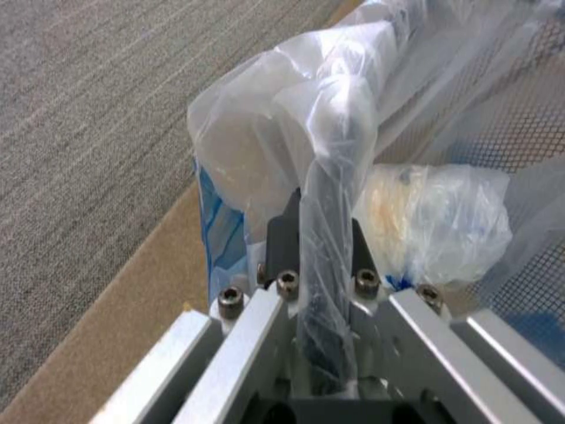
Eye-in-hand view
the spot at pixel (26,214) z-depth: 0.43 m
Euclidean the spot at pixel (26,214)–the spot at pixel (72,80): 0.22 m
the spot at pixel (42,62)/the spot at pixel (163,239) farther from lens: the spot at pixel (42,62)
